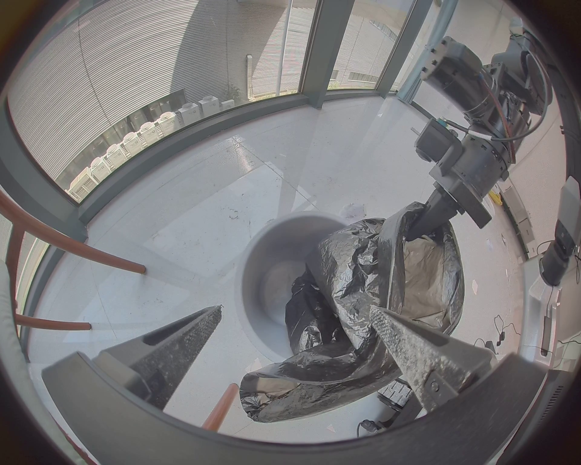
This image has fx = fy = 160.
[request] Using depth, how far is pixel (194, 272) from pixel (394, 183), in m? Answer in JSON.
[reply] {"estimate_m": 0.923}
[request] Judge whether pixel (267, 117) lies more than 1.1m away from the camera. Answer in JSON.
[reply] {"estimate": false}
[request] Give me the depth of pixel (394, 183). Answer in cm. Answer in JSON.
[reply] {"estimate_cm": 69.1}
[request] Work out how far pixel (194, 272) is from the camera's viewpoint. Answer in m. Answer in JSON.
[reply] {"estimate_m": 0.390}
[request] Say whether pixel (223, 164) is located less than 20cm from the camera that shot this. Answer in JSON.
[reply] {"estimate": false}
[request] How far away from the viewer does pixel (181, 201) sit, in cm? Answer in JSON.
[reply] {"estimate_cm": 46.6}
